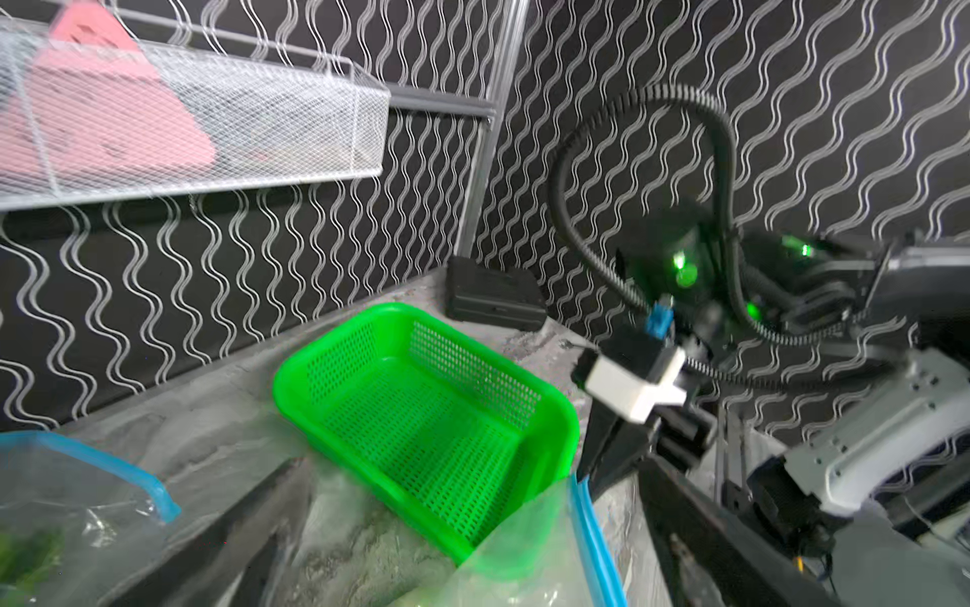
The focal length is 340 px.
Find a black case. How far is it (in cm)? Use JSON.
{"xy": [490, 296], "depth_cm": 76.8}
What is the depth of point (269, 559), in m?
0.082
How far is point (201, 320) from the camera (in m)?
0.500
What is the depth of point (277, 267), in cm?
56.6
